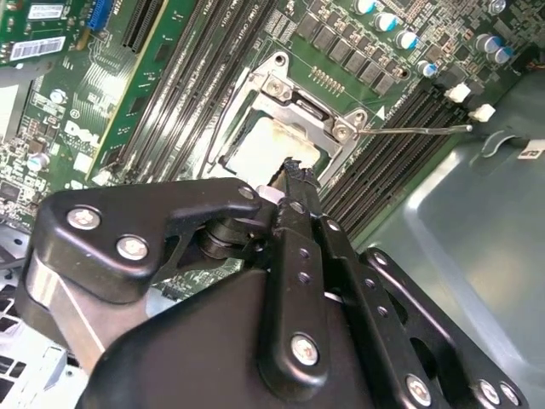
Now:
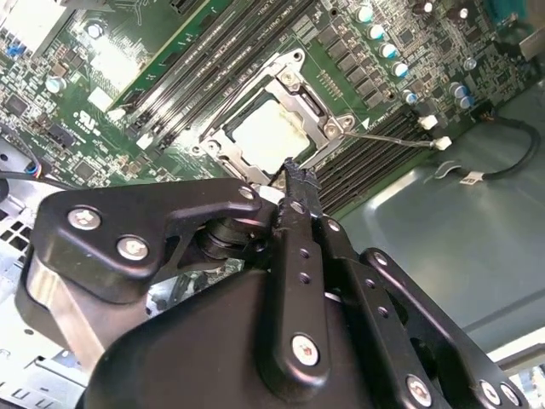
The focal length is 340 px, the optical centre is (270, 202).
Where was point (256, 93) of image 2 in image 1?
[244, 114]
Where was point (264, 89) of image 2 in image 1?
[251, 107]
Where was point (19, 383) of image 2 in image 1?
out of view
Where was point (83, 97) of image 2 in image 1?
[68, 167]
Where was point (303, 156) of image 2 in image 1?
[317, 169]
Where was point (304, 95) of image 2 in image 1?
[299, 101]
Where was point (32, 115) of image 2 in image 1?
[27, 197]
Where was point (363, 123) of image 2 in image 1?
[377, 113]
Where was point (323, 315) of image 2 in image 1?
on the gripper
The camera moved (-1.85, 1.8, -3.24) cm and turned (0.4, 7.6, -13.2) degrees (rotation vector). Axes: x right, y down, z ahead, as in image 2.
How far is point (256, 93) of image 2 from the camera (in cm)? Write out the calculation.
Same point in image 1: (244, 114)
Lens distortion: small
Without the rotation = (244, 114) rotated by (-0.4, -7.6, 13.2) degrees = (219, 106)
Disparity in x = 219 - 256 = -37 px
Pixels from centre = 219 - 270 = -51 px
Depth = (focal length * move right - pixels from centre * move ahead) / disparity = (340 * (-1.85) - (-51) * (-3.24)) / (-37) = (-629 - 165.24) / (-37) = -794.24 / (-37) = 21.5 cm
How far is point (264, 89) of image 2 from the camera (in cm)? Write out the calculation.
Same point in image 1: (251, 107)
Lens distortion: small
Without the rotation = (251, 107) rotated by (-0.4, -7.6, 13.2) degrees = (228, 101)
Disparity in x = 228 - 264 = -36 px
Pixels from centre = 228 - 270 = -42 px
Depth = (focal length * move right - pixels from centre * move ahead) / disparity = (340 * (-1.85) - (-42) * (-3.24)) / (-36) = (-629 - 136.08) / (-36) = -765.08 / (-36) = 21.3 cm
